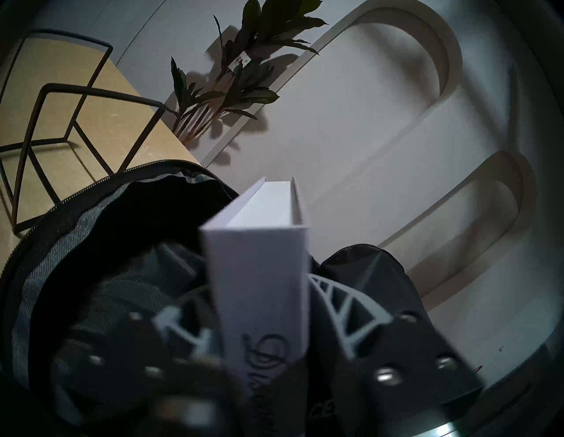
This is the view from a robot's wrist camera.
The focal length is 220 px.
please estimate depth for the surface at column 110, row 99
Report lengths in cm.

~35.9 cm.

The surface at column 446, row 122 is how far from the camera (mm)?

~1175 mm.

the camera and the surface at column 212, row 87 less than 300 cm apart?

Yes.

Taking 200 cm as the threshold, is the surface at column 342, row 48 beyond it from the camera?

No.

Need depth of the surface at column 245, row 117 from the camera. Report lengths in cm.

~146.3 cm.

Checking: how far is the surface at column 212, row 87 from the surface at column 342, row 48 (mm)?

~917 mm.

